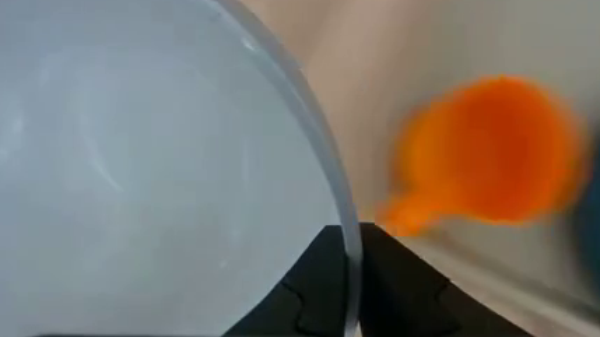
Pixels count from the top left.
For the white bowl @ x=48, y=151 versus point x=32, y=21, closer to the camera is point x=32, y=21.
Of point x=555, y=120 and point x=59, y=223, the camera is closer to point x=59, y=223.
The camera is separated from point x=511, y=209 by 26.0cm.
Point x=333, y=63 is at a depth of 35.0cm.
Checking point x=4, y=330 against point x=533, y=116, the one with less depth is point x=4, y=330.
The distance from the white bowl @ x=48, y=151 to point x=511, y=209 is 23.5cm.
